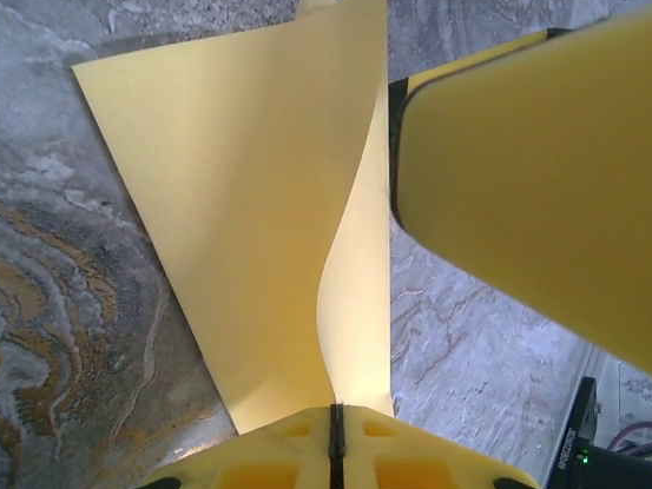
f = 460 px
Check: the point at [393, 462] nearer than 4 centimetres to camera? No
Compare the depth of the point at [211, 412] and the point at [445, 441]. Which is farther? The point at [211, 412]
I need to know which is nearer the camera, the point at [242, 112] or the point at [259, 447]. The point at [259, 447]
